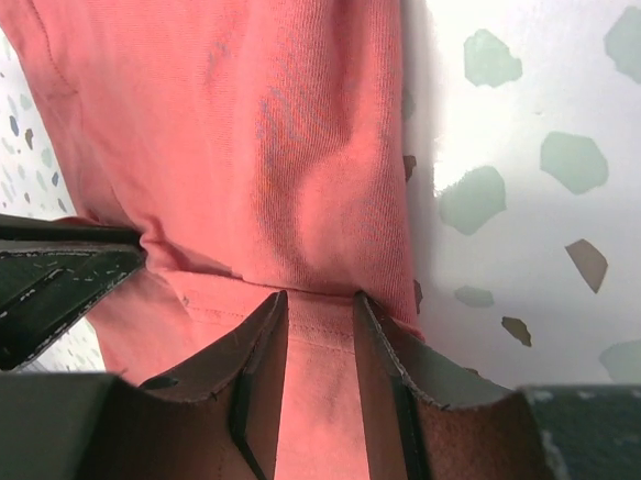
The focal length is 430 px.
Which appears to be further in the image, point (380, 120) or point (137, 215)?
point (137, 215)

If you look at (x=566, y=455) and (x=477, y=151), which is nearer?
(x=566, y=455)

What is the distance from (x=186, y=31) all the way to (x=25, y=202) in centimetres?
28.8

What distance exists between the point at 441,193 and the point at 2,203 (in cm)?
42.2

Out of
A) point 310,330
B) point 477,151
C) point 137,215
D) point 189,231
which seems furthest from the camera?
point 137,215

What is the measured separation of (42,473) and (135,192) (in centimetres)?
19.1

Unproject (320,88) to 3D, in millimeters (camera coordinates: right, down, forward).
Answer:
(0, -39, 112)

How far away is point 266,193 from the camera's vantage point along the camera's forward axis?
0.435ft

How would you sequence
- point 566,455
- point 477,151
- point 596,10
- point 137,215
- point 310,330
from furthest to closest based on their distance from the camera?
point 137,215 → point 310,330 → point 477,151 → point 596,10 → point 566,455

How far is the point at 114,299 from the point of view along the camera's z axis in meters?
0.245

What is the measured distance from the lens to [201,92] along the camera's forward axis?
146 mm

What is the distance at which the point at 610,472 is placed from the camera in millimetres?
29

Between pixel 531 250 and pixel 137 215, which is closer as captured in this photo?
pixel 531 250

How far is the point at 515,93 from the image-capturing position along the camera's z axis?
0.100m

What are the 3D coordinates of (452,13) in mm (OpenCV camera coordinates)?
(31, -54, 103)

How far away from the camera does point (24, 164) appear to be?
31.9 centimetres

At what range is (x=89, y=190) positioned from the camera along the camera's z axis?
24.1 centimetres

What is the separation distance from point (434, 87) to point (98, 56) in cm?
14.8

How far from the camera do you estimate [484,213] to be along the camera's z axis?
0.115 meters

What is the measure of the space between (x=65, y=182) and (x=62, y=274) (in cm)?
8.3

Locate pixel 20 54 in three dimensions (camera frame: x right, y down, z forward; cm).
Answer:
(-15.3, -9.5, 22.2)

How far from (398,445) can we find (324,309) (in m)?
0.086

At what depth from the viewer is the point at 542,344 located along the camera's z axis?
0.118m
